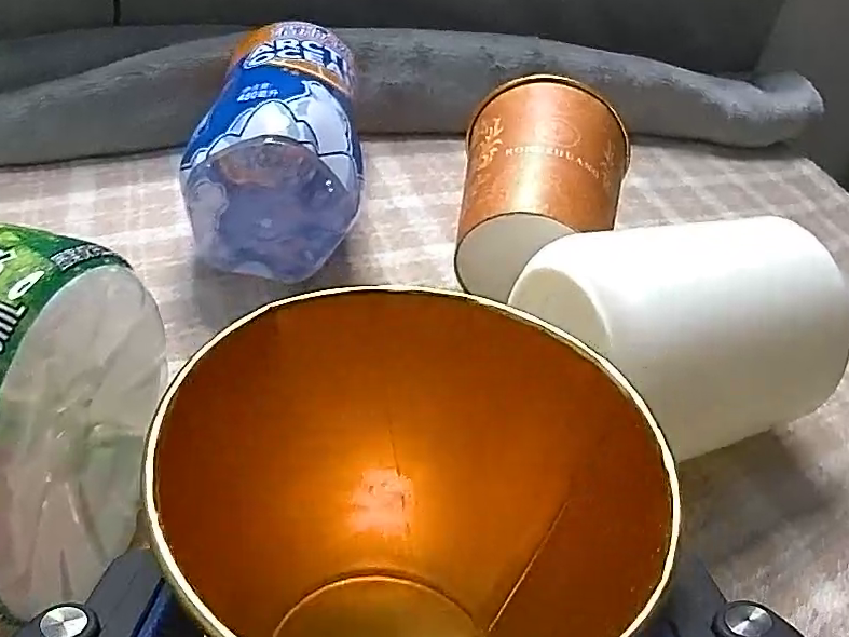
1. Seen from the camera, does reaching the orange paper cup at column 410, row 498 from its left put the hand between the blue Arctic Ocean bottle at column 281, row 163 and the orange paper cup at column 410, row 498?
yes
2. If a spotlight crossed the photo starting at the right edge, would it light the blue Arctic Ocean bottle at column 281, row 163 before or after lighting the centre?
after
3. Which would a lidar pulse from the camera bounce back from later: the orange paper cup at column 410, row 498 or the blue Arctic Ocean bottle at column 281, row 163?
the blue Arctic Ocean bottle
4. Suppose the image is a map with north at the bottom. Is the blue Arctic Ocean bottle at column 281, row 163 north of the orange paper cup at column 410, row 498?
no
